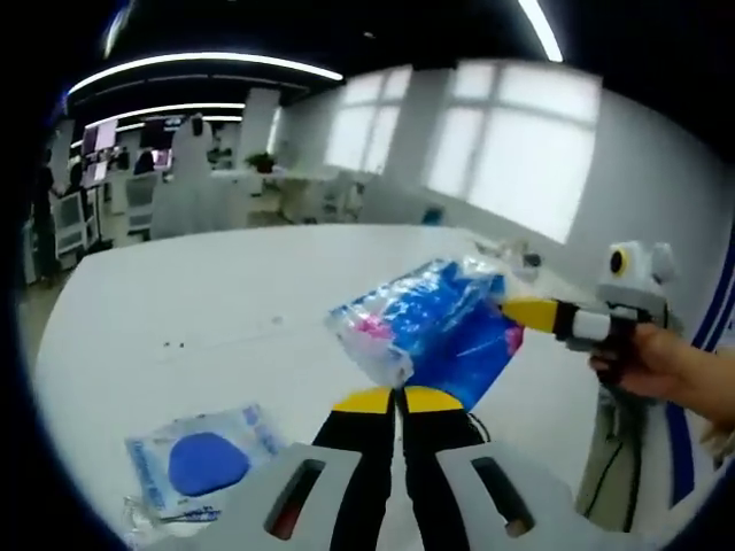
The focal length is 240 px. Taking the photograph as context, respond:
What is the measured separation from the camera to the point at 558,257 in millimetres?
1777

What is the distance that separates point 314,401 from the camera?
305 mm

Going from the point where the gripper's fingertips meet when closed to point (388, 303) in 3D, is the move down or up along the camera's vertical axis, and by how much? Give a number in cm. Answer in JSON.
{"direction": "up", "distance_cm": 3.6}

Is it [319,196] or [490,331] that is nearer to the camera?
[490,331]

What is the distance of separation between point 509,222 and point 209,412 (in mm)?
2383

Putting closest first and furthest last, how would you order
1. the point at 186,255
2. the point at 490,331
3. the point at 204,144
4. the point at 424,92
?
the point at 490,331, the point at 186,255, the point at 204,144, the point at 424,92

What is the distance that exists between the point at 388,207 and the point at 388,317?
1.674 meters

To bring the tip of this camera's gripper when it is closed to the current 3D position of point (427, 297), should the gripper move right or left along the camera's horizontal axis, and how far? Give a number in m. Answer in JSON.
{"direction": "right", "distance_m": 0.028}

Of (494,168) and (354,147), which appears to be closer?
(494,168)

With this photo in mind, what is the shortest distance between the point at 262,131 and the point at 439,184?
436.3 centimetres

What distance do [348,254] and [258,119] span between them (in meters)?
5.336

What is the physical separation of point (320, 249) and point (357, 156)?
3064 millimetres

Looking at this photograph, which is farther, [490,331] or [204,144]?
[204,144]

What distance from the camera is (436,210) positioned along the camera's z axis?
248.7 cm

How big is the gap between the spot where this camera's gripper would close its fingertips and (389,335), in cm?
2.8

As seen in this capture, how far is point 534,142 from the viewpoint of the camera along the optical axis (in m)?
1.694

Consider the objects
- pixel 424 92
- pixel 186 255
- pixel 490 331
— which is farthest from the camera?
pixel 424 92

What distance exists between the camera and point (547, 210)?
1.776m

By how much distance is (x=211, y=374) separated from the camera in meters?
0.276

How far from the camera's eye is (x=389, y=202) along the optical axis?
172.6cm

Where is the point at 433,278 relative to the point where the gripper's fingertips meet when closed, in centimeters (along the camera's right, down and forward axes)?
(3.6, -5.4, 6.9)

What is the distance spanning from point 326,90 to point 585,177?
15.260 ft

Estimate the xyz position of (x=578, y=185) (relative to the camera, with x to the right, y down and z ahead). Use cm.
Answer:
(159.9, -84.1, 152.2)

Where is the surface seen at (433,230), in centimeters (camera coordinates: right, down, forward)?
(25.9, -33.2, 149.0)

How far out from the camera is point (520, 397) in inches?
15.25

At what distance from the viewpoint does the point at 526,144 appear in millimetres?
1751

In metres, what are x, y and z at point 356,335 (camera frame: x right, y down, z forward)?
(-0.023, 0.034, 0.153)
